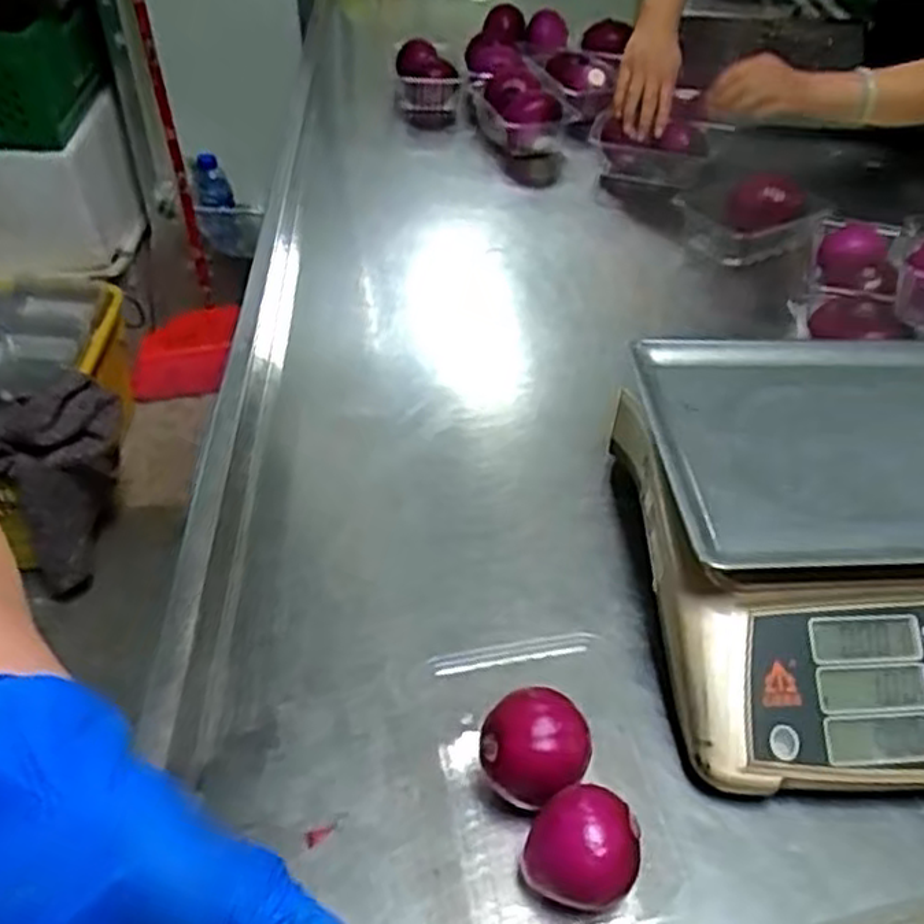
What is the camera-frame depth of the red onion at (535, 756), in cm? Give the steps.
Edges: (534, 686), (534, 812)
True span across the line of sight ≈ 7.4 cm
Span in pixels = 812 - 686 = 126 px
Focal length ≈ 880 px
Distance = focal length × true span / span in pixels = 880 × 7.4 / 126 = 51.7 cm
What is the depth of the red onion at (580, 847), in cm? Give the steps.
Edges: (581, 782), (581, 912)
True span across the line of sight ≈ 7.0 cm
Span in pixels = 912 - 782 = 130 px
Distance = focal length × true span / span in pixels = 880 × 7.0 / 130 = 47.4 cm
